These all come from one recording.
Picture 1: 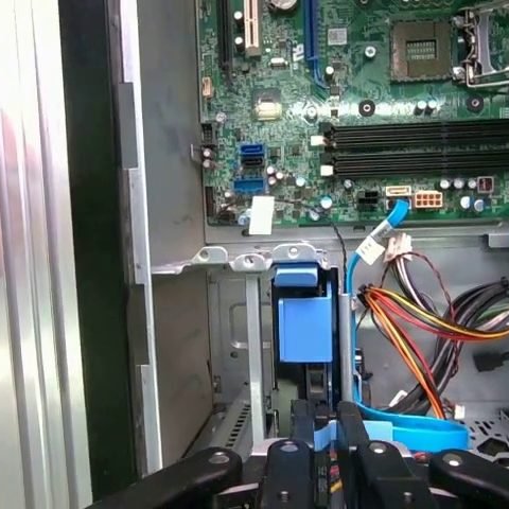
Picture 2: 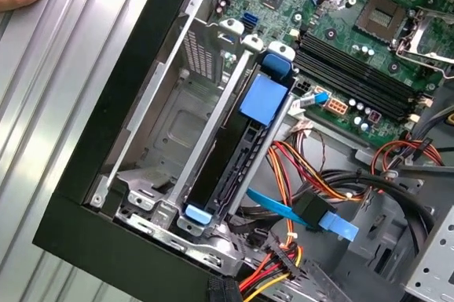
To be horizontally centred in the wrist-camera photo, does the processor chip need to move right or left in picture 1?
Left

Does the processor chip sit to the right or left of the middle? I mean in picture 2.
Right

